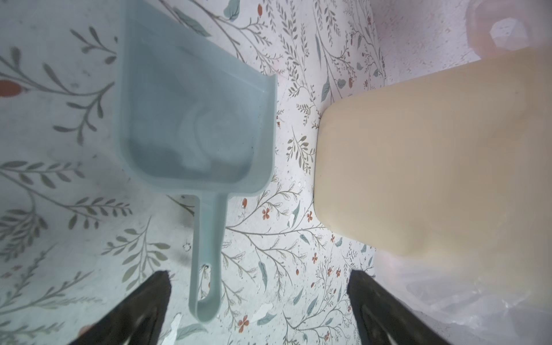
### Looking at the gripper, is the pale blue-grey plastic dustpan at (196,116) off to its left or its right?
Left.

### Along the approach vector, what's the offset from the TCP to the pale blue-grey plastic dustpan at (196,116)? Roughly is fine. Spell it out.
Nine centimetres.

